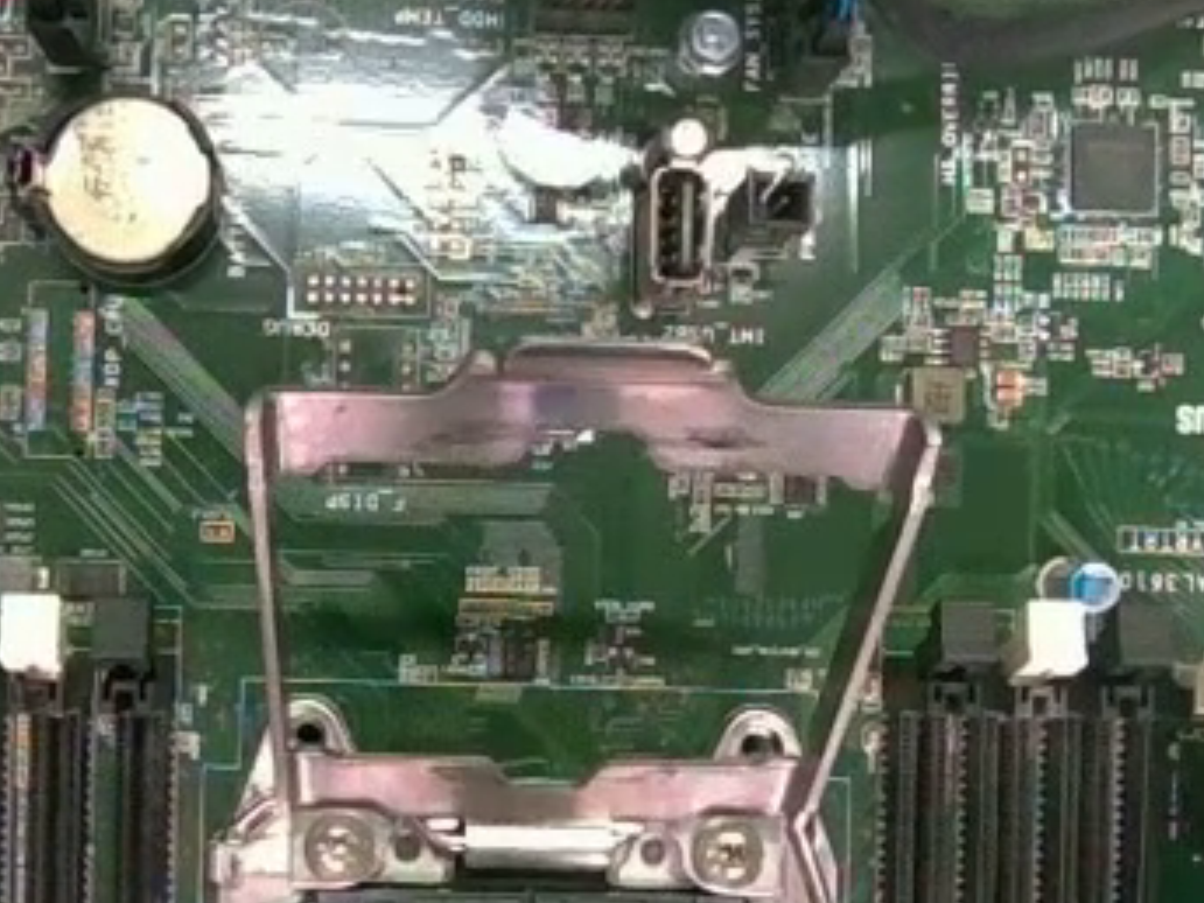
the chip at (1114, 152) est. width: 1.1 cm.
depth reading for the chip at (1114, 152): 17.5 cm.
